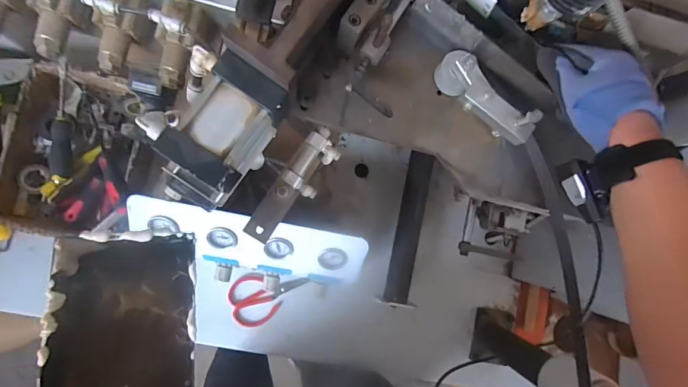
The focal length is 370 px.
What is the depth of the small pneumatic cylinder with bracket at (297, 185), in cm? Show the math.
Edge pixels: (330, 133), (253, 238)
Real size ≈ 16.6 cm
Apparent size = √((330 - 253)² + (238 - 133)²) = 130 px
Distance = focal length · real size / apparent size = 370 · 16.6 / 130 = 47.2 cm
